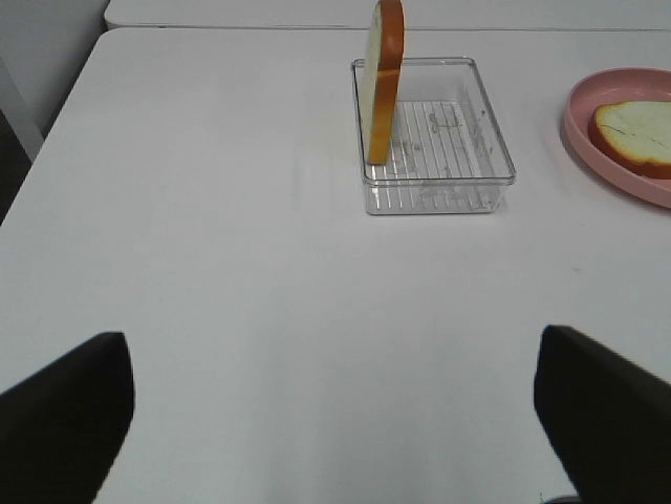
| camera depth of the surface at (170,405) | 0.361 metres |
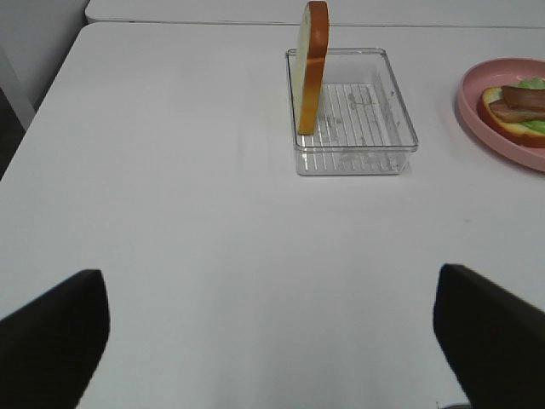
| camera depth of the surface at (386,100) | 0.535 metres |
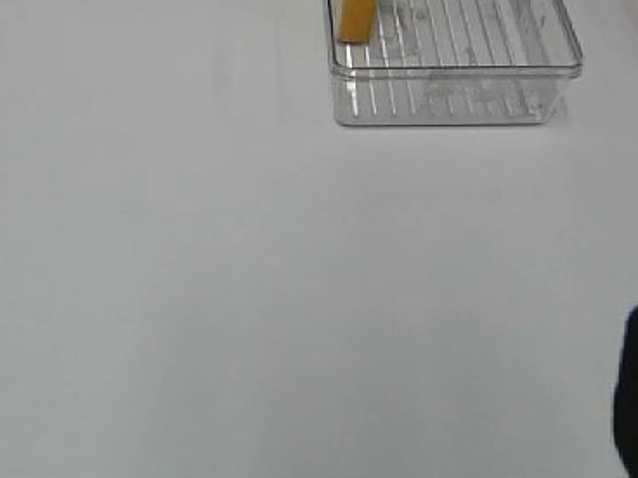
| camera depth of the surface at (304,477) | 0.364 metres |
